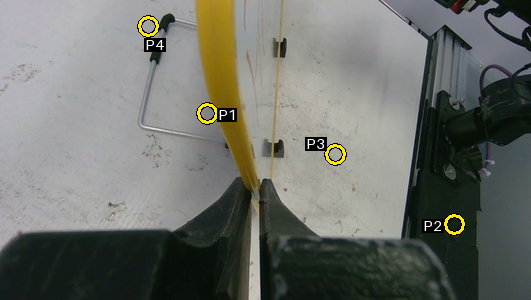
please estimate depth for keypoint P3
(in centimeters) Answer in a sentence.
From the viewpoint of this photo, keypoint P3 is 39 cm away.
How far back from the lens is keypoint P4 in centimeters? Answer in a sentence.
Looking through the camera, keypoint P4 is about 33 cm away.
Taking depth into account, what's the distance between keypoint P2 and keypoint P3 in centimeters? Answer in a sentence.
Measured point to point, keypoint P2 and keypoint P3 are 24 cm apart.
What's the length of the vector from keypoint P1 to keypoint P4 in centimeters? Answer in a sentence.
Measured point to point, keypoint P1 and keypoint P4 are 13 cm apart.
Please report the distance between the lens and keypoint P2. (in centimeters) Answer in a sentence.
The camera is separated from keypoint P2 by 44 cm.
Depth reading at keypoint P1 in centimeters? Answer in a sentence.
The distance between the lens and keypoint P1 is 33 cm.
